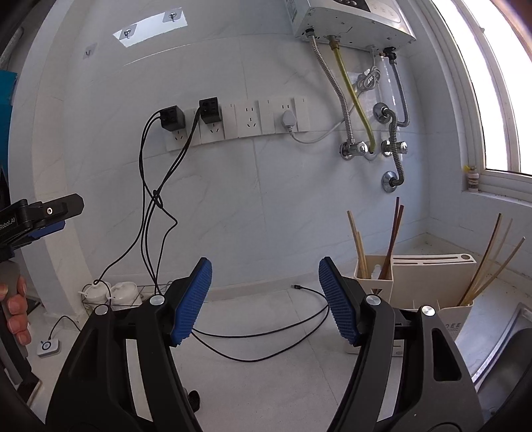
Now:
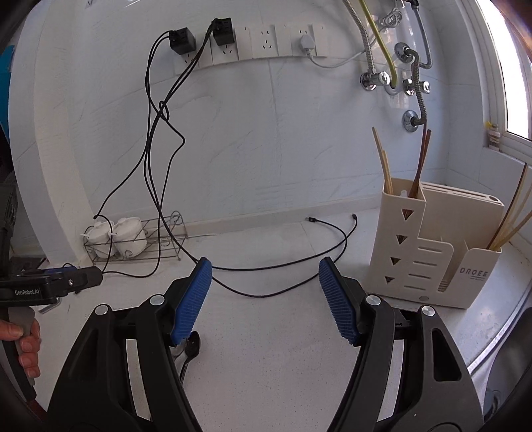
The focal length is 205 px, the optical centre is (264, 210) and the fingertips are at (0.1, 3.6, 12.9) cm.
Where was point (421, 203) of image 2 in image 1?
[389, 282]
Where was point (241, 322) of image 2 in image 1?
[234, 383]
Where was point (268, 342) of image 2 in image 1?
[258, 399]
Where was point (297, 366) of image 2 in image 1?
[284, 417]
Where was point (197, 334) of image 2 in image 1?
[196, 393]
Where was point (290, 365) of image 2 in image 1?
[278, 417]
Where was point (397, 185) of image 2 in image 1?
[371, 262]
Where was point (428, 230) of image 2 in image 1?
[400, 298]
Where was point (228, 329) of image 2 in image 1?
[222, 388]
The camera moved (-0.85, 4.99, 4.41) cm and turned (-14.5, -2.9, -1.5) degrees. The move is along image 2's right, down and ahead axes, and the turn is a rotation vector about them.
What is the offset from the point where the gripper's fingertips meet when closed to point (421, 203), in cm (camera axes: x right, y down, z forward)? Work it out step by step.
Same point in image 1: (389, 282)
Lens distortion: too large to triangulate
Depth: about 18.3 cm
Right of the camera: about 18.0 cm
Down from the camera: about -0.8 cm
Offset = (right, down, depth) - fingertips = (18.0, -0.8, 18.3) - (0.1, 3.6, 12.9) = (17.9, -4.4, 5.4) cm
Would the fingertips close on that exact spot? no
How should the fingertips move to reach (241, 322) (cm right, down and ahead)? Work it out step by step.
Same point in image 1: (234, 383)
Lens distortion: too large to triangulate
Depth: about 27.0 cm
Right of the camera: about -3.3 cm
Down from the camera: about 16.8 cm
Offset = (right, down, depth) - fingertips = (-3.3, 16.8, 27.0) - (0.1, 3.6, 12.9) = (-3.4, 13.2, 14.1) cm
Would the fingertips close on that exact spot? no
